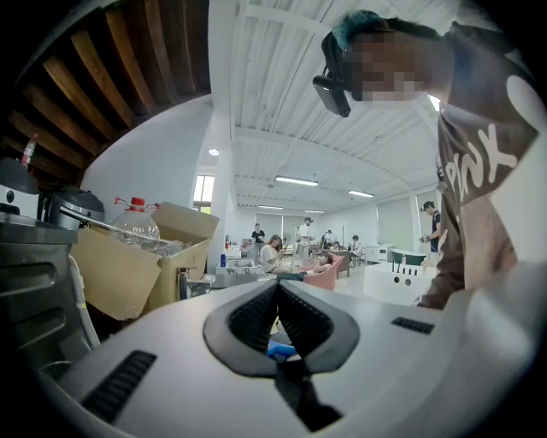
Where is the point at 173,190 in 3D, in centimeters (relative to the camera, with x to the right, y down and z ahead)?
(-95.9, -25.7, 104.1)

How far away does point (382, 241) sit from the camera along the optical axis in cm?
425.2

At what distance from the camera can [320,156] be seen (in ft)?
8.696

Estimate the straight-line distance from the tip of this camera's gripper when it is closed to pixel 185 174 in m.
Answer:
1.400

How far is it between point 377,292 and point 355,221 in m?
3.528

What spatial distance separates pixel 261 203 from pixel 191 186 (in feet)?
12.389

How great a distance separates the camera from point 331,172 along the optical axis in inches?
129.81

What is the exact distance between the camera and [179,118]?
1.102 meters

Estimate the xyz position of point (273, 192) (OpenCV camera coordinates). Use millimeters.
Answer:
(-46, -876, 4595)

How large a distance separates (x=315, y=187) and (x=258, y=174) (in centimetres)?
199.6

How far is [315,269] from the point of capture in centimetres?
205.4

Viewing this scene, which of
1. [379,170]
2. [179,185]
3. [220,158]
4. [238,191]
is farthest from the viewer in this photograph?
[238,191]

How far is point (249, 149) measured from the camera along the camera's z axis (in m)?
2.530

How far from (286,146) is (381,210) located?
4.896m

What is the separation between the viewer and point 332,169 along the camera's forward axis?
3.144 m

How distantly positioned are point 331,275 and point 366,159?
2.765 meters

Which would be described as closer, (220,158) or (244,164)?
(220,158)

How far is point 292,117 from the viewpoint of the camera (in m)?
1.714

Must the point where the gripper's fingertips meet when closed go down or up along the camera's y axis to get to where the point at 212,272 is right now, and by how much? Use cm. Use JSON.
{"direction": "down", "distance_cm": 81.3}

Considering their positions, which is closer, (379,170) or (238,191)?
(379,170)

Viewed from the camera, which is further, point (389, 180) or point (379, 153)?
point (389, 180)

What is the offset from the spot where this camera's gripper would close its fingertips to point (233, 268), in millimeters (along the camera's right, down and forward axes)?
(-482, 545, 1305)

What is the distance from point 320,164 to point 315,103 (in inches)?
65.63

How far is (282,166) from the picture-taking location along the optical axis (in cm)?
315.4

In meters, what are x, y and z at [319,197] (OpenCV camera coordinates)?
(1.679, -0.749, 4.654)

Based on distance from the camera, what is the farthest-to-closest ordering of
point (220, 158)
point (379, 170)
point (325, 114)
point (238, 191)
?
point (238, 191) > point (379, 170) > point (220, 158) > point (325, 114)

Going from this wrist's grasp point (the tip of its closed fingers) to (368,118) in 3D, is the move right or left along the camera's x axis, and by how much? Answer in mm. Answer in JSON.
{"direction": "right", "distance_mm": 1470}
